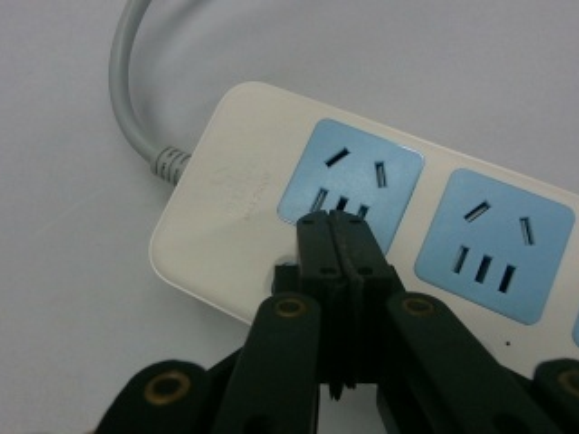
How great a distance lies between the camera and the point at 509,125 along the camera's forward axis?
0.142m

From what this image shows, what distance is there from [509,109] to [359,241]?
0.099 metres

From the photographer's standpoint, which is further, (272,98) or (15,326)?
(15,326)

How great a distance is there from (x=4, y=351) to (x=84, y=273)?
0.042 m

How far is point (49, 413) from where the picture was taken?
0.144 metres

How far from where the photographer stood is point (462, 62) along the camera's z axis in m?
0.150

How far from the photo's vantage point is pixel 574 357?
0.096m

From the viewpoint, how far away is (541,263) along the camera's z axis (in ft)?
0.334

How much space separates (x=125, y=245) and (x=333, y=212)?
88 mm

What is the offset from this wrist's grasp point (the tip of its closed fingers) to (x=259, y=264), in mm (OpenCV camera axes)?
(-20, 6, 1)

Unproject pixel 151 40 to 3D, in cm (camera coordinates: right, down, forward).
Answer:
(-6.1, -7.8, 17.3)

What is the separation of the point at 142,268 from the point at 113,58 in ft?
0.269

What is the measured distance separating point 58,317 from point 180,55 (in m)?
0.117

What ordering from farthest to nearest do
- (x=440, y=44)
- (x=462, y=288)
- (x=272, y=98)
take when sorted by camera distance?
(x=440, y=44)
(x=272, y=98)
(x=462, y=288)

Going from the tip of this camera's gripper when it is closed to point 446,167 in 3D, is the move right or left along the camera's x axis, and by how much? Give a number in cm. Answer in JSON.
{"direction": "right", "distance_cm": 3.3}

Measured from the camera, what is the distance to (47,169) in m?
0.167

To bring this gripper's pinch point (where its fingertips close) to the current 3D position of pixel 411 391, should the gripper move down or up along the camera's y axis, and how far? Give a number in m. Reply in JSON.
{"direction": "down", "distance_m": 0.021}

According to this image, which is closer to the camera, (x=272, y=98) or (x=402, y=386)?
(x=402, y=386)

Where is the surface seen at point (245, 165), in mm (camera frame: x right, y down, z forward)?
(-14, -16, 121)

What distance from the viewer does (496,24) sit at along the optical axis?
0.151 meters

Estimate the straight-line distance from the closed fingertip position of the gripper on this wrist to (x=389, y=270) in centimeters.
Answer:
3.8

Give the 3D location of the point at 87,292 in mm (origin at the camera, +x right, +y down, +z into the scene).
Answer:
(-78, 29, 152)

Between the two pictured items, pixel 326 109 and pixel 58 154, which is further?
pixel 58 154

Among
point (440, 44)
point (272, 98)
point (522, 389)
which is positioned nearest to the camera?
point (522, 389)

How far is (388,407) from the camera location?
0.073 metres

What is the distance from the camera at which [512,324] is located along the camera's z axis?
0.328 feet

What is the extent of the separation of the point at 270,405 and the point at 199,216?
7.9 centimetres
